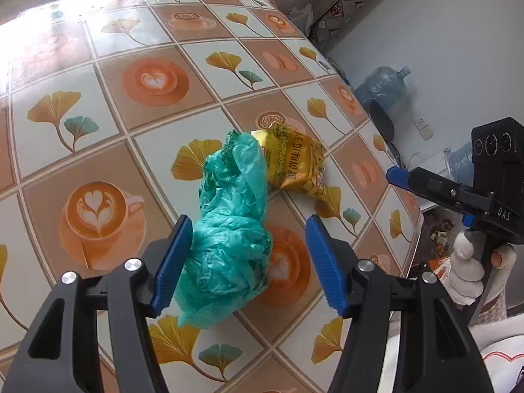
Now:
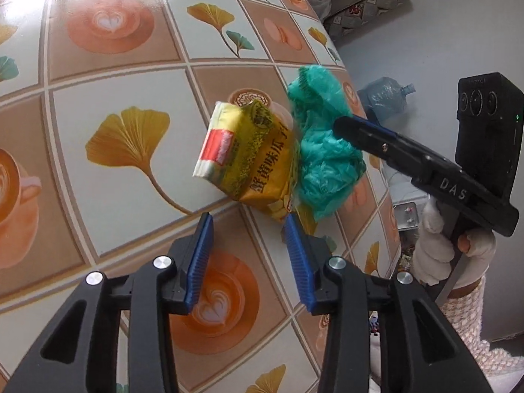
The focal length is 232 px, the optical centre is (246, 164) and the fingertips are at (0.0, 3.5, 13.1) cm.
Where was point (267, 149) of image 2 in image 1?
[291, 150]
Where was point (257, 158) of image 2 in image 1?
[286, 158]
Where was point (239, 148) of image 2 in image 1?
[271, 155]
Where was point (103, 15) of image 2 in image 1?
[148, 77]
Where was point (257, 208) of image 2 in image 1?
[295, 190]
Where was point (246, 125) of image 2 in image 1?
[272, 140]
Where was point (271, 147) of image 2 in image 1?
[293, 148]
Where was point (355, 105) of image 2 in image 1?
[352, 103]
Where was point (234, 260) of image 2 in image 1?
[286, 231]
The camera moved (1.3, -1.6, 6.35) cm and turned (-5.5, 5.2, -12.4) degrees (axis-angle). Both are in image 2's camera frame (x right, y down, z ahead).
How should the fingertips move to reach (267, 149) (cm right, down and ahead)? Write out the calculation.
Match in image 1: (291, 150)
Lens distortion: small
Corrected for the turn = (291, 150) rotated by (5.5, -5.2, 12.4) degrees = (274, 136)
Disparity in y = 136 - 149 = -13 px
Pixels from centre = 136 - 164 = -28 px
Depth = (focal length * move down - pixels from centre * move ahead) / disparity = (232 * (-1.6) - (-28) * 6.35) / (-13) = (-371.2 - (-177.8)) / (-13) = -193.4 / (-13) = 14.9 cm
Right of the camera = (x - centre x) * depth / focal length = (267 - 246) * 14.9 / 232 = 1.3 cm
Down from the camera = (y - centre y) * depth / focal length = (149 - 164) * 14.9 / 232 = -1.0 cm
Offset = (right, down, depth) - fingertips = (1.3, -1.0, 14.9) - (0.0, 3.5, 13.1) = (1.3, -4.5, 1.8) cm
Between the fingers? no
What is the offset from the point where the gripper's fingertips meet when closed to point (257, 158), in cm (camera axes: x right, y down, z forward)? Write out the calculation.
Match in image 1: (286, 158)
Lens distortion: small
Corrected for the turn = (286, 158) rotated by (5.5, -5.2, 12.4) degrees = (268, 142)
Disparity in y = 142 - 158 = -16 px
Pixels from centre = 142 - 164 = -22 px
Depth = (focal length * move down - pixels from centre * move ahead) / disparity = (232 * (-1.6) - (-22) * 6.35) / (-16) = (-371.2 - (-139.7)) / (-16) = -231.5 / (-16) = 14.5 cm
Right of the camera = (x - centre x) * depth / focal length = (257 - 246) * 14.5 / 232 = 0.7 cm
Down from the camera = (y - centre y) * depth / focal length = (158 - 164) * 14.5 / 232 = -0.4 cm
Offset = (right, down, depth) - fingertips = (0.7, -0.4, 14.5) - (0.0, 3.5, 13.1) = (0.7, -3.9, 1.4) cm
Between the fingers? no
